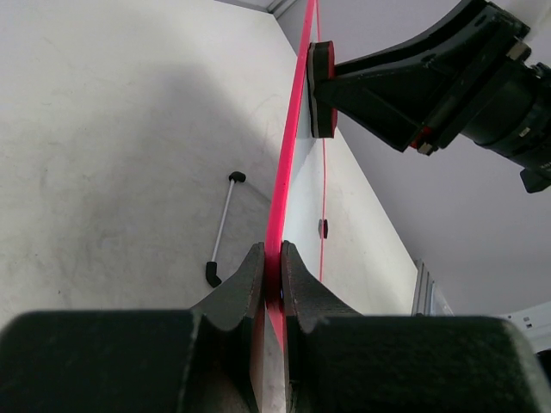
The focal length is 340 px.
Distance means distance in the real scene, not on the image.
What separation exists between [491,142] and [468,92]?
51mm

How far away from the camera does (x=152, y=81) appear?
377 millimetres

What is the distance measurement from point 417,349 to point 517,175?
861 millimetres

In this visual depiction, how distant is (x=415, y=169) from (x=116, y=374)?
0.858 metres

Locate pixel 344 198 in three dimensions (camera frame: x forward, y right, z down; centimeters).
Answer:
(65.9, 13.1, -2.6)

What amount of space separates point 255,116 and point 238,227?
0.678ft

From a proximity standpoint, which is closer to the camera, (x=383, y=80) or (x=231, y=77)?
(x=383, y=80)

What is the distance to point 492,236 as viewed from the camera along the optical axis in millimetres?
791

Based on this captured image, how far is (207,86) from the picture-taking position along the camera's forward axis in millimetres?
452

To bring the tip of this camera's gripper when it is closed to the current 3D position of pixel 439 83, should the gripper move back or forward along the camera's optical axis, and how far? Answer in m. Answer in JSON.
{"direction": "forward", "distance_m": 0.070}

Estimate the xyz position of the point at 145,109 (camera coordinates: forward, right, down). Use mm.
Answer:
(352, -139, -107)

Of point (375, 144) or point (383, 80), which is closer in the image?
point (383, 80)

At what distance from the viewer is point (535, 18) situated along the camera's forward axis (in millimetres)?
193

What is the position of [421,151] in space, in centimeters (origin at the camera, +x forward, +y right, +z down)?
(24.5, 10.5, -4.4)

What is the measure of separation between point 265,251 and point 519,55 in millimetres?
188

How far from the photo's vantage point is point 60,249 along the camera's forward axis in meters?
0.238

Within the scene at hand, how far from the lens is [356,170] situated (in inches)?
30.64

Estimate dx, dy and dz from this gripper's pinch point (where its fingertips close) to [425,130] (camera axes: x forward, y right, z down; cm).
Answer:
(9.0, 10.7, -7.5)

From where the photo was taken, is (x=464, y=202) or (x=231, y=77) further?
(x=464, y=202)

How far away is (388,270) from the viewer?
69.4 centimetres

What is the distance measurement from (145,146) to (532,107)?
12.56 inches

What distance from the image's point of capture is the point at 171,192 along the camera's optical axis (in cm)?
33.6

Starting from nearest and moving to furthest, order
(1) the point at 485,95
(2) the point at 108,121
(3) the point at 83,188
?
1. (1) the point at 485,95
2. (3) the point at 83,188
3. (2) the point at 108,121

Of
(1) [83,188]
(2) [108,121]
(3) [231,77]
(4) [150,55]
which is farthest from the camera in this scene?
(3) [231,77]

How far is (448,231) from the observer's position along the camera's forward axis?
82.9 centimetres

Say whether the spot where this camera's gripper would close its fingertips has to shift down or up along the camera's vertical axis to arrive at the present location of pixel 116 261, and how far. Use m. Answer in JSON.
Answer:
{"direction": "down", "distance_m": 0.023}

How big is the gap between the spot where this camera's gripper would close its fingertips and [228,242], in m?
0.227
